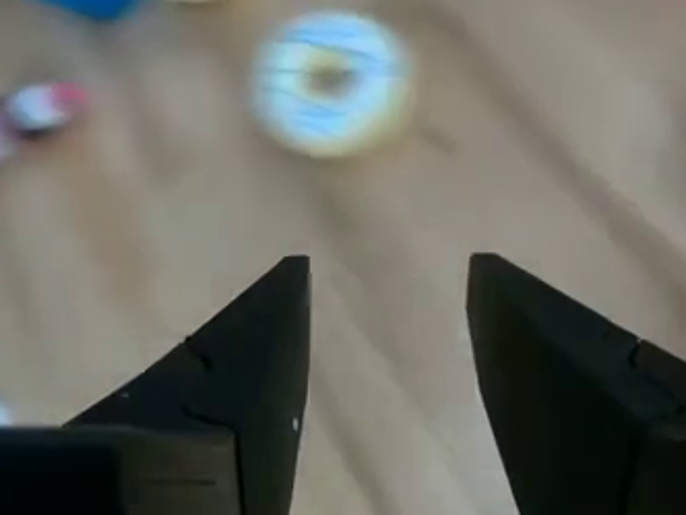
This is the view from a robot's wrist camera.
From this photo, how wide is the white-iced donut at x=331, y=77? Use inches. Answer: In reality, the white-iced donut at x=331, y=77 is 3.4 in wide.
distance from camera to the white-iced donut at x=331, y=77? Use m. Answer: The white-iced donut at x=331, y=77 lies at roughly 0.356 m from the camera.
